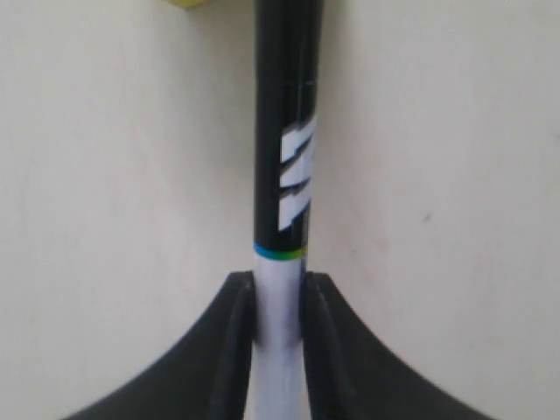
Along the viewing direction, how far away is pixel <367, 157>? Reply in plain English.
That's 157 millimetres.
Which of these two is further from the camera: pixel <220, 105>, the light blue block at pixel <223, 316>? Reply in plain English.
This photo doesn't show any light blue block.
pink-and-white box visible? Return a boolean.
False
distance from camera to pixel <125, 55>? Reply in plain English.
Depth: 158 millimetres.
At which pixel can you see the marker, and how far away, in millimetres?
<290, 157>, 92 millimetres
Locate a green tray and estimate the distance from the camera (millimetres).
No green tray in view, so I can't say.
